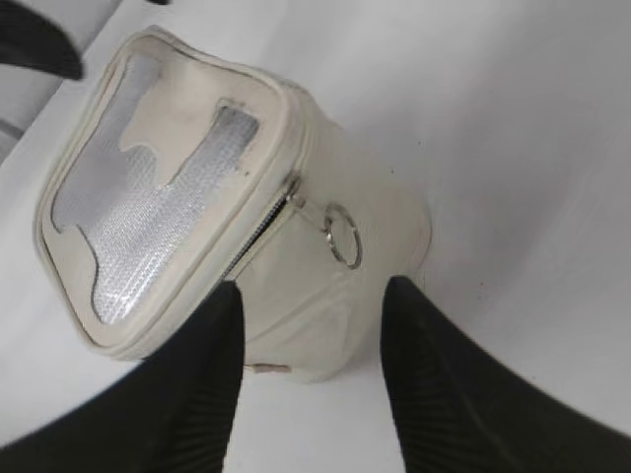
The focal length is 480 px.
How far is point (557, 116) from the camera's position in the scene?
0.765ft

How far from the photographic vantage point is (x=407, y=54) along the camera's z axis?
0.977 ft

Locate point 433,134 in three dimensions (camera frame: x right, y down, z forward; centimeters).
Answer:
(6.4, -4.6, 26.7)

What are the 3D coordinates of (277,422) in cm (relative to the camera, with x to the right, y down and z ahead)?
(-2.1, 10.7, 25.5)

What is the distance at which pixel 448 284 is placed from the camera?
0.233 meters

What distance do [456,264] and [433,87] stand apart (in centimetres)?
10.7

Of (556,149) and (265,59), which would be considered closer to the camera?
(556,149)

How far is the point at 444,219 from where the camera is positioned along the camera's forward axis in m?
0.246

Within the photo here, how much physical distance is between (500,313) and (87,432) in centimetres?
18.8

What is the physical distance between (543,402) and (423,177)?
0.199 meters

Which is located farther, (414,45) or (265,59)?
(265,59)

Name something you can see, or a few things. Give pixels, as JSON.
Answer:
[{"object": "ring", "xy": [344, 236]}, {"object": "bag", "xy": [335, 286]}]

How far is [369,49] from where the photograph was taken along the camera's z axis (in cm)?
31.8

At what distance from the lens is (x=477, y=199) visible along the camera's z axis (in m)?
0.240

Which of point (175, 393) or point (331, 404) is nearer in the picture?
point (175, 393)

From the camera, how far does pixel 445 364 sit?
0.080 meters

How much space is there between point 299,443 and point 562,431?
0.674ft

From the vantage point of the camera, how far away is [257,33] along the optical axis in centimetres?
39.4
